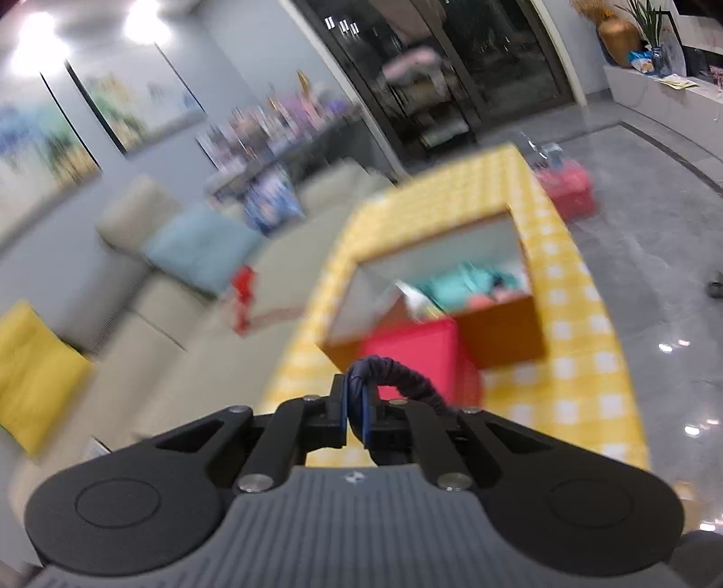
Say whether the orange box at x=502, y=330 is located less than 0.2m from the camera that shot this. no
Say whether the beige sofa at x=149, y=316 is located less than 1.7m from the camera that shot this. yes
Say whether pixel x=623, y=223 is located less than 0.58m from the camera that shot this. no
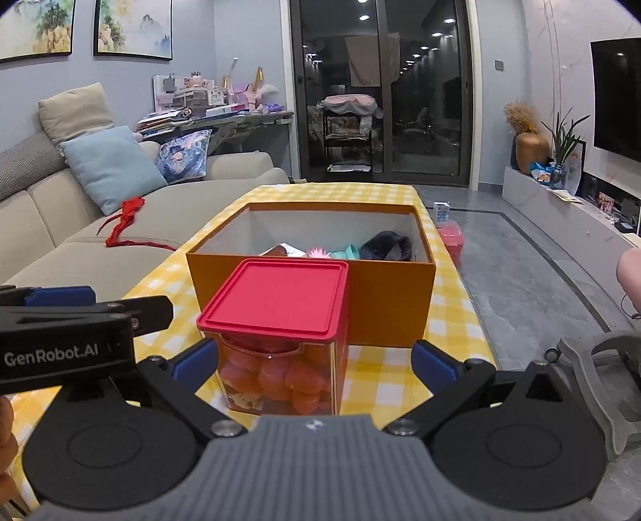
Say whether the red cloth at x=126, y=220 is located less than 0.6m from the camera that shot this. no
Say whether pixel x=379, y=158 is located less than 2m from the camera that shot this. no
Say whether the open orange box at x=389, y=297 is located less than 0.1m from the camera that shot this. no
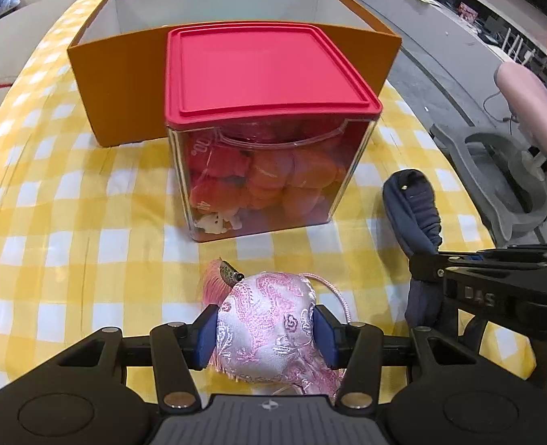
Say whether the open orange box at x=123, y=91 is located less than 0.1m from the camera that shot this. no
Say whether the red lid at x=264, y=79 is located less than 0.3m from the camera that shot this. yes
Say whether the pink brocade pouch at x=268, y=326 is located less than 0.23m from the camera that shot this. yes
